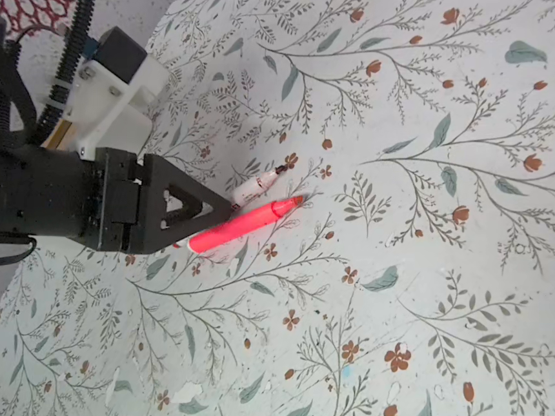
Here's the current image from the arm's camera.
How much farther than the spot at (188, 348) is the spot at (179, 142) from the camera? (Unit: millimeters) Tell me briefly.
152 mm more distance.
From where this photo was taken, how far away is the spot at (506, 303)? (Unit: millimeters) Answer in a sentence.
Its depth is about 219 mm.
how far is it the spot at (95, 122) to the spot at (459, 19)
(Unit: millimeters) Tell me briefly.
approx 283 mm
